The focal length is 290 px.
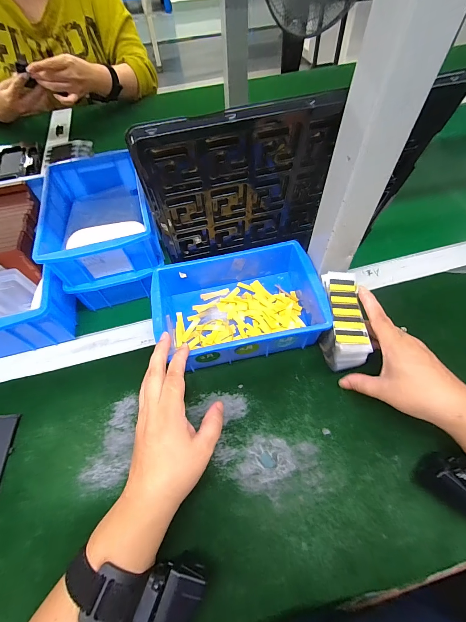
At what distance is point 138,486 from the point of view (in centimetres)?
24.2

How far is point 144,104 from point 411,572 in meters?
1.06

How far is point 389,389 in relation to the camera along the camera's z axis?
11.40 inches

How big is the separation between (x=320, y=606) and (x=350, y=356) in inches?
8.65

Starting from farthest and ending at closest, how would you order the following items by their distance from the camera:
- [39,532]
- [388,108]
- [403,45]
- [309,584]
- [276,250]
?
[276,250] → [39,532] → [309,584] → [388,108] → [403,45]

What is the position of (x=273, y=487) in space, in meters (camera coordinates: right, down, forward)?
(0.041, 0.180, 0.293)

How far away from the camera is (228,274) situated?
0.41m

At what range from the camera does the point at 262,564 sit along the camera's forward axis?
0.860ft

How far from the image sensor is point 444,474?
0.838 ft

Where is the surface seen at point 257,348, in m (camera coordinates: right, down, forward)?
(0.029, 0.045, 0.341)

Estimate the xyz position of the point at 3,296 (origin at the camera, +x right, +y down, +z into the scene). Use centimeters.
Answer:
(-30.1, -1.9, 37.6)

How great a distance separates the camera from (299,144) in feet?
0.87

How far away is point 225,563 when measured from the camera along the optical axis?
0.26m

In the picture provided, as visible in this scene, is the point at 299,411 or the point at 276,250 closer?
the point at 299,411

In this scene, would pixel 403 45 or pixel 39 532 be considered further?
pixel 39 532

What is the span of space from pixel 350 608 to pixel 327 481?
9.3cm

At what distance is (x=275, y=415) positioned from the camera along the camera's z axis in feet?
1.08

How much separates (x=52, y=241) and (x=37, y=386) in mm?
186

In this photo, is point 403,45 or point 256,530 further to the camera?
point 256,530

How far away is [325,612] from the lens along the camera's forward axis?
0.25m

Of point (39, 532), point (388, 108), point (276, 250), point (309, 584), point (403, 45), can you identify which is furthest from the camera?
point (276, 250)

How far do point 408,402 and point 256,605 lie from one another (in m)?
0.23

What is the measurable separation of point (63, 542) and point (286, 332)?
30.7 centimetres
